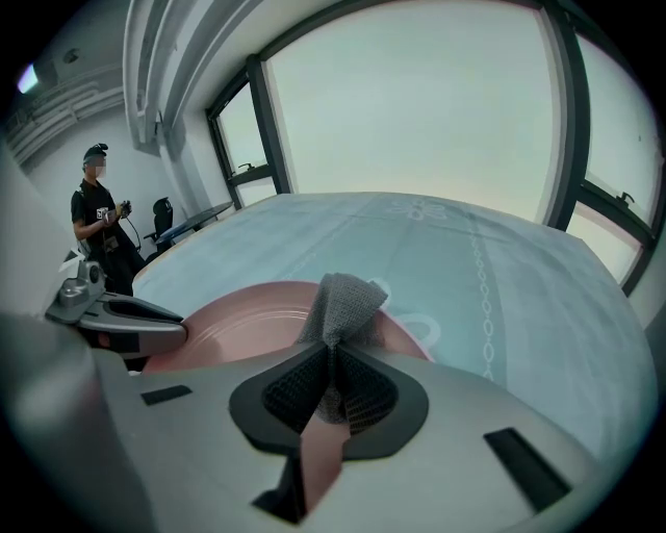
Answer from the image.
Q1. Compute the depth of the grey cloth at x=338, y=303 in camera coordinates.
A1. 104 mm.

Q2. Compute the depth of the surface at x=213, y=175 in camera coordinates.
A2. 1388 mm.

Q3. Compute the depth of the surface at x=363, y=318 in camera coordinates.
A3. 105 mm.

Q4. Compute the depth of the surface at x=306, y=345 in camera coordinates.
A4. 97 mm.

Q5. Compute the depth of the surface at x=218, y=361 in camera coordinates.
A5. 121 mm.

